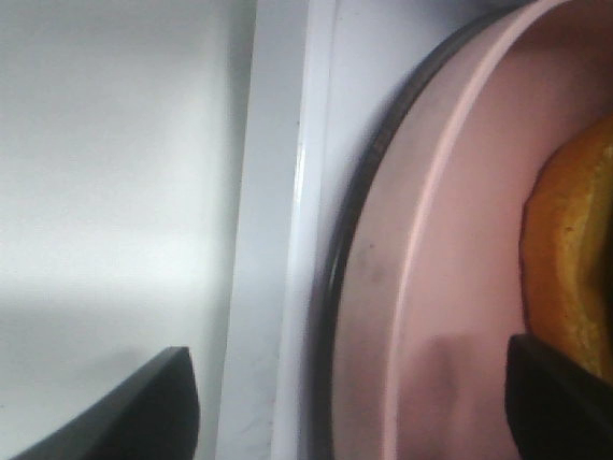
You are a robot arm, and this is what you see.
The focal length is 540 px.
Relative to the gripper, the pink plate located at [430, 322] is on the right.
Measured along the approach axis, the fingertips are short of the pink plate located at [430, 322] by 3.6 centimeters.
